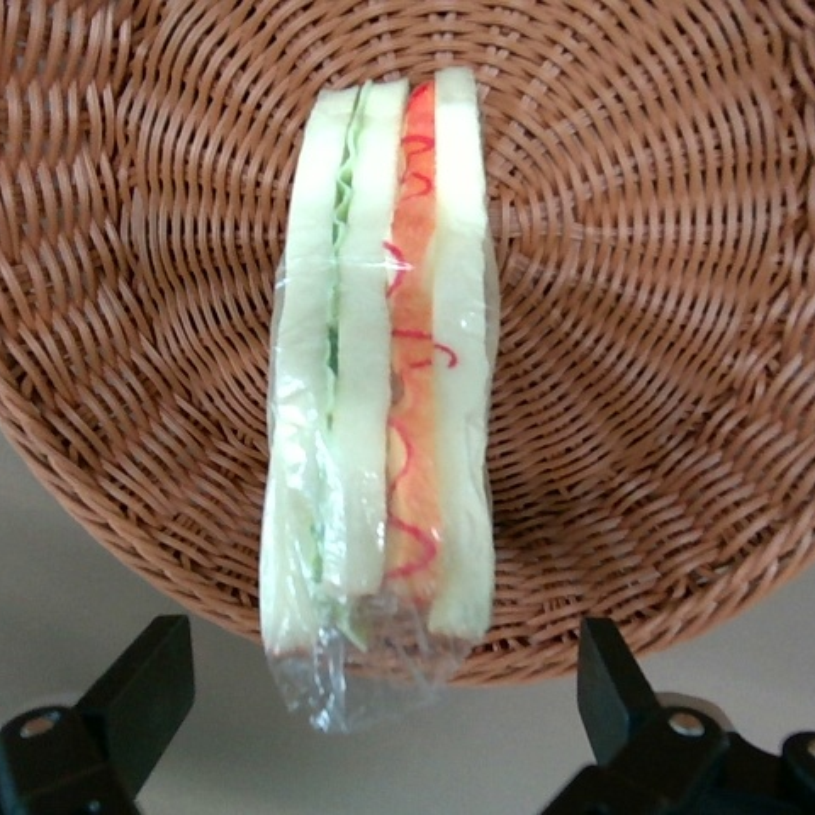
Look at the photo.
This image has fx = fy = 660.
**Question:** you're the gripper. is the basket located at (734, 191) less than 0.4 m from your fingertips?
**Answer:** yes

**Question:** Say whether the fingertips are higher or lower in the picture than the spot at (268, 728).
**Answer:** higher

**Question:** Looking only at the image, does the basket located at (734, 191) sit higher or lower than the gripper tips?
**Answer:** higher

